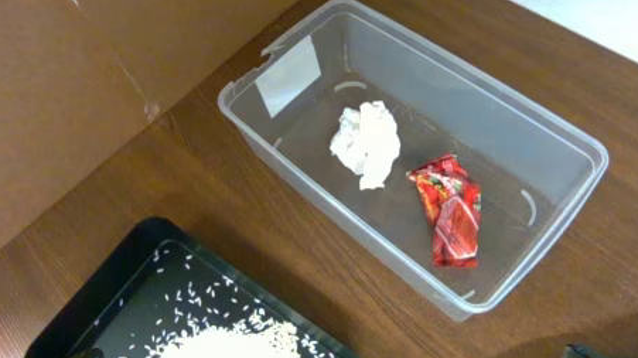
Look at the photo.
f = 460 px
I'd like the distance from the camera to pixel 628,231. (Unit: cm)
42.5
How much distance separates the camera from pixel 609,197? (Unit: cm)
44.6
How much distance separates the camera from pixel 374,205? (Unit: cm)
47.5
